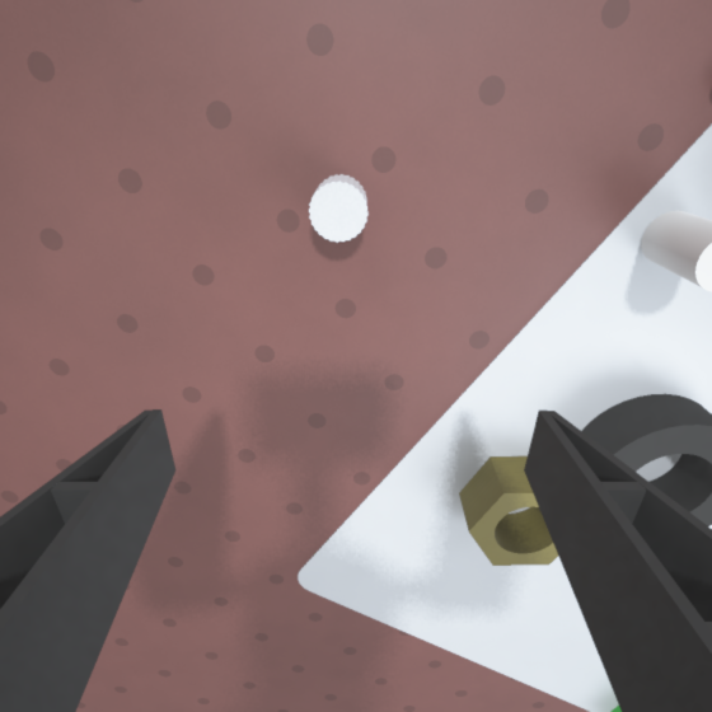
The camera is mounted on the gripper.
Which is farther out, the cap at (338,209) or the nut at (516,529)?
The nut.
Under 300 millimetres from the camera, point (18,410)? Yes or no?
Yes.
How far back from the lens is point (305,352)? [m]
Around 0.164 metres.
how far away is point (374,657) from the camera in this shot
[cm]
Around 25.1 centimetres.
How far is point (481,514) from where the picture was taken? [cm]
Around 17.3 centimetres.
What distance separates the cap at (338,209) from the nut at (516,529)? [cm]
Around 14.7 centimetres.
